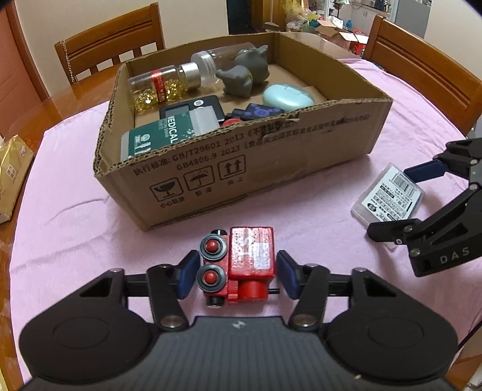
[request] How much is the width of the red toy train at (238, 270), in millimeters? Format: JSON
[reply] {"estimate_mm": 45}
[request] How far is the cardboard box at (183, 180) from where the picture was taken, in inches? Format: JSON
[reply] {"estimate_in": 5.8}
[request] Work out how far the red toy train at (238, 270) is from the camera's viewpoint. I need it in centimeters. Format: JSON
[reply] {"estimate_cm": 12.8}
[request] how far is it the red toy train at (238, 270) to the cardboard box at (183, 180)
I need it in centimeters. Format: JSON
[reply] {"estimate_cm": 6.9}
